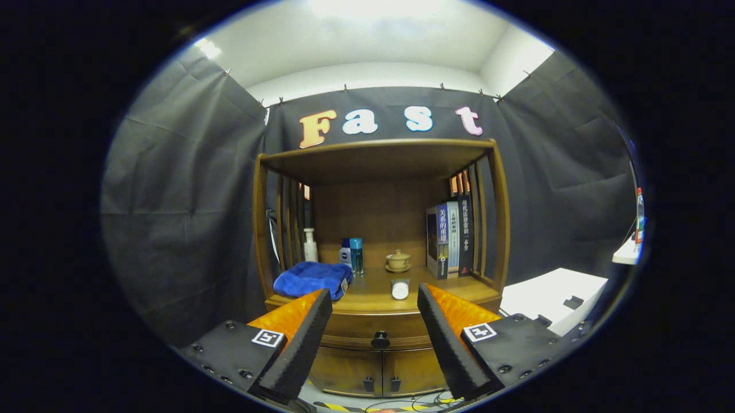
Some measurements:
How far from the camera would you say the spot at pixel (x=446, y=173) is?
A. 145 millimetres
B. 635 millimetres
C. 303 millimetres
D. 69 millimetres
B.
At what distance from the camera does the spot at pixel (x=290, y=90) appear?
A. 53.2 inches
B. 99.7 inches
A.
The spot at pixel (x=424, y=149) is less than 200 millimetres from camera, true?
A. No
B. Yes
A.
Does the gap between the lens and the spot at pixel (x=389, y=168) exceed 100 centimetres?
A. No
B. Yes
A.
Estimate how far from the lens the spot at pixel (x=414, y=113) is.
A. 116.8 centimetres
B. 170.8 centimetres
A.
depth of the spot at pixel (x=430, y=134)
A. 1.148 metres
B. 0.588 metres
A.
